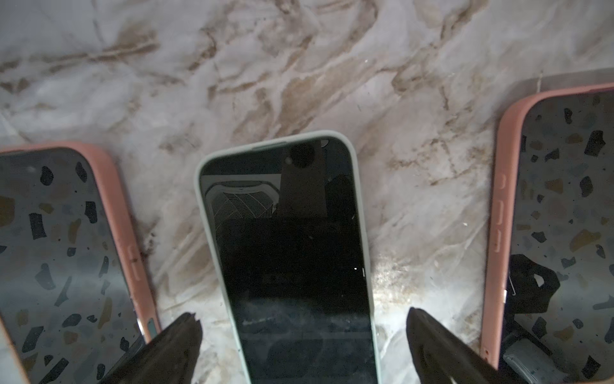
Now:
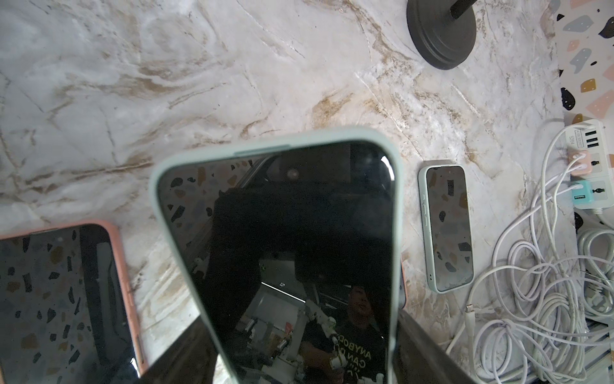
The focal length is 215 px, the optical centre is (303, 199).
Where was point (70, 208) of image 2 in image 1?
[52, 121]
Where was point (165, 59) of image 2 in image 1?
out of view
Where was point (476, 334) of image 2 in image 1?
out of view
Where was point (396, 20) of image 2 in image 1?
out of view
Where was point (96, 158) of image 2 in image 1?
[72, 34]
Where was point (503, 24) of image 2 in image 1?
out of view
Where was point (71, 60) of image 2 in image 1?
out of view
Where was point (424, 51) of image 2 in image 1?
out of view
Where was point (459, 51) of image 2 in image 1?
out of view
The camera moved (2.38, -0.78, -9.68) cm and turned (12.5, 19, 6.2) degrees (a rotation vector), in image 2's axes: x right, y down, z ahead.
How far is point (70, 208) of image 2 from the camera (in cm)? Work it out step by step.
In image 1: (52, 121)
Lens distortion: small
Without the rotation = (52, 121) rotated by (-12.5, -19, -6.2) degrees = (-217, 184)
Shift in x = -217 - 70 = -287 px
Pixels from centre = -217 - 303 = -520 px
Depth = (focal length * move right - pixels from centre * move ahead) / shift = (215 * 2.38 - (-520) * (-9.68)) / (-287) = (511.7 - 5033.6) / (-287) = -4521.9 / (-287) = 15.8 cm
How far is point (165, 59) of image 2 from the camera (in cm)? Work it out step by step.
In image 1: out of view, so can't triangulate
Depth: about 18.2 cm
